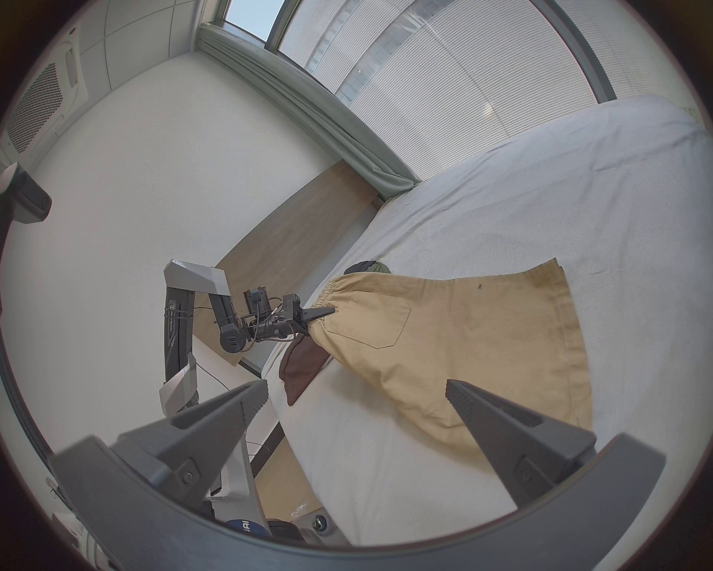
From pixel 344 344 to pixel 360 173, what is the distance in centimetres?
129.4

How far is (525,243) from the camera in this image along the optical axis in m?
0.284

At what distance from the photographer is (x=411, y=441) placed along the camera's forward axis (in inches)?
8.43

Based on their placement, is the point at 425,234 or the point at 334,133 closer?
the point at 425,234

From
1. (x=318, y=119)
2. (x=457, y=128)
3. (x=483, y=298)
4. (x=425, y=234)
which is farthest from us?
(x=318, y=119)

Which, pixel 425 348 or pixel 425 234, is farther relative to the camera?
pixel 425 234

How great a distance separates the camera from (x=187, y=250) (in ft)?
2.628

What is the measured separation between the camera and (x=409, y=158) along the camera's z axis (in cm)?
120.0

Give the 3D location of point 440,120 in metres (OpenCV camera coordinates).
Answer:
(0.526, -1.021, 0.896)

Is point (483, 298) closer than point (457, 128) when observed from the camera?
Yes

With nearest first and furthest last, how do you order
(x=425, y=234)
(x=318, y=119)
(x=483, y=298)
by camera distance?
(x=483, y=298) < (x=425, y=234) < (x=318, y=119)

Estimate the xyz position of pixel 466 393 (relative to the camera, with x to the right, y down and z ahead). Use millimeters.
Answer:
(50, 47, 72)

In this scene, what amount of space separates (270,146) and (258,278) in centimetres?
92.8

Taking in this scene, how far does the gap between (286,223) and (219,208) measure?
1.328ft

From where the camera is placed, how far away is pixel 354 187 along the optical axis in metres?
1.329

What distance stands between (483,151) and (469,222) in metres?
0.708

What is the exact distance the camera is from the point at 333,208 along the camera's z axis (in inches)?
48.20

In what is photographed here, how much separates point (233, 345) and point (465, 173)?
1066mm

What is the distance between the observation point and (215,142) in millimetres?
880

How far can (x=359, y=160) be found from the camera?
1.187 metres

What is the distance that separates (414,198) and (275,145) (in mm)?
1014

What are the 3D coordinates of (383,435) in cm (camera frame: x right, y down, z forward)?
(4.2, 22.8, 24.7)

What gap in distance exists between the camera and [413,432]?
0.222 meters
